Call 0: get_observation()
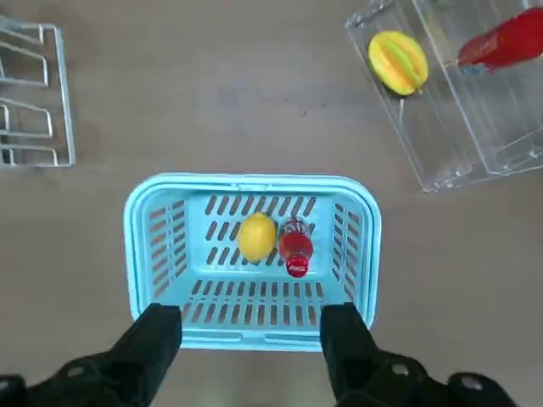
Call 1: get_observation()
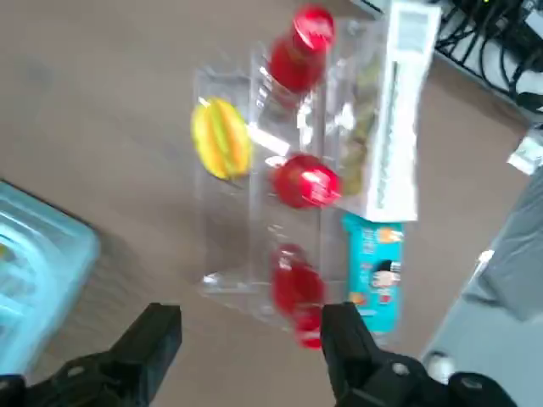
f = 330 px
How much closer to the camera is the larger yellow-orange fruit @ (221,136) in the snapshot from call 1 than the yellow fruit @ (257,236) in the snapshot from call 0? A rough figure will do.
0.14 m.
